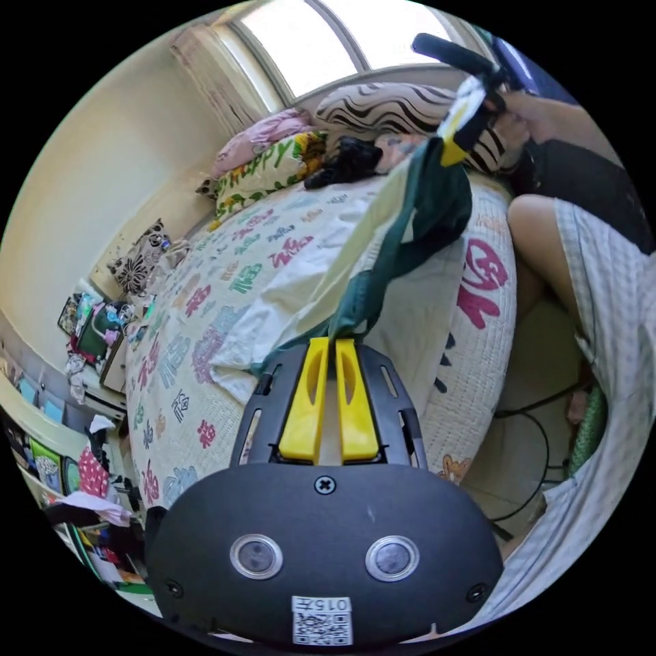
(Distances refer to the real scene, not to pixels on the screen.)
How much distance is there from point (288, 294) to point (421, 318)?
232mm

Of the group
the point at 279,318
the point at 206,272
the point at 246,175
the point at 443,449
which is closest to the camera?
the point at 443,449

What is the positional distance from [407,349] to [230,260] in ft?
1.981

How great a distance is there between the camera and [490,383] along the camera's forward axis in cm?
17.6

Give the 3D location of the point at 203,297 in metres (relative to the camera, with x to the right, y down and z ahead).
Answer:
(-0.391, -0.115, 0.508)

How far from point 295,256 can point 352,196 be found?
0.985 ft

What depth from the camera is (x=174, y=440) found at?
277 mm

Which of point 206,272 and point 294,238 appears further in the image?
point 206,272

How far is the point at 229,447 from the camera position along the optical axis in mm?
237

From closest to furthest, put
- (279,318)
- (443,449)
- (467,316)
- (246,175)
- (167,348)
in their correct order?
(443,449), (467,316), (279,318), (167,348), (246,175)

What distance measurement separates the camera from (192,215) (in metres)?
1.310

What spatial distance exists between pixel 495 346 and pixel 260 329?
0.364m

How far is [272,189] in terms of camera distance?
3.005ft

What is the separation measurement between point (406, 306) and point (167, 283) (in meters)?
1.335

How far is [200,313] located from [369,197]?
57.9 centimetres

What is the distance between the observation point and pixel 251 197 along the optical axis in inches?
38.17

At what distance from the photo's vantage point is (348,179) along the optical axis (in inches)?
22.69

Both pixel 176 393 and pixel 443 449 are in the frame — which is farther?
pixel 176 393

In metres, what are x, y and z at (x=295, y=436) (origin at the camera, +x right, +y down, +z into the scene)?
(-0.013, 0.038, 0.066)

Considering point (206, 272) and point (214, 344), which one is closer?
point (214, 344)

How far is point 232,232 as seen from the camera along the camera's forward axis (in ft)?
2.455

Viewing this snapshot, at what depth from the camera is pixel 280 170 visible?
801mm

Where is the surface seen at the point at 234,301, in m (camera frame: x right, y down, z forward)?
(-0.226, -0.078, 0.412)
